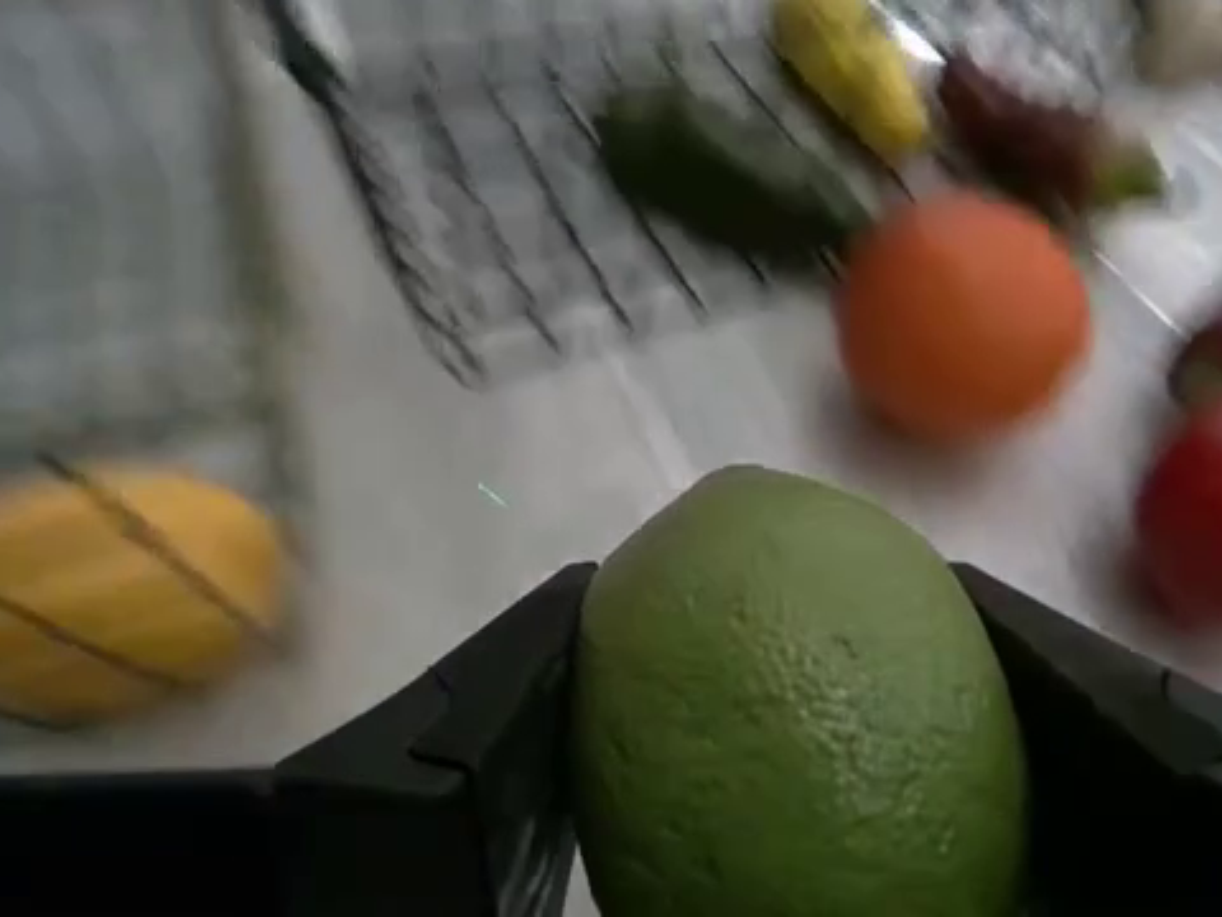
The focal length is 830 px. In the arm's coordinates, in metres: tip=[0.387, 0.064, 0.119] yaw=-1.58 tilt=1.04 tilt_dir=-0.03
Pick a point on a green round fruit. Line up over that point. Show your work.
Green round fruit: at (798, 742)
Going straight down, the gripper lands at: (771, 604)
Gap right in the picture ≈ -0.002 m
Gap up in the picture ≈ -0.027 m
Picture right, in the arm's axes = (cos(yaw), sin(yaw)) = (cos(-1.58), sin(-1.58)) = (-0.009, -1.000)
Picture up, in the arm's axes = (-sin(yaw), cos(yaw)) = (1.000, -0.009)
Move = gap right * picture right + gap up * picture up = -0.002 * (-0.009, -1.000) + (-0.027) * (1.000, -0.009) = (-0.027, 0.002) m
New position = tip + move = (0.387, 0.064) + (-0.027, 0.002) = (0.360, 0.066) m
Distance to move = sqrt((-0.027)^2 + 0.002^2) = 0.027 m
Lined up to begin with (within 0.02 m)? 0.027 >= 0.02, so no
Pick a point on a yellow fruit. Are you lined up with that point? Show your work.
Yellow fruit: at (34, 543)
Going straight down, the gripper lands at: (771, 604)
Gap right in the picture ≈ -0.155 m
Gap up in the picture ≈ 0.048 m
Picture right, in the arm's axes = (cos(yaw), sin(yaw)) = (cos(-1.58), sin(-1.58)) = (-0.009, -1.000)
Picture up, in the arm's axes = (-sin(yaw), cos(yaw)) = (1.000, -0.009)
Move = gap right * picture right + gap up * picture up = -0.155 * (-0.009, -1.000) + 0.048 * (1.000, -0.009) = (0.049, 0.155) m
New position = tip + move = (0.387, 0.064) + (0.049, 0.155) = (0.436, 0.219) m
Distance to move = sqrt(0.049^2 + 0.155^2) = 0.163 m
Lined up (within 0.02 m)? 0.163 >= 0.02, so no
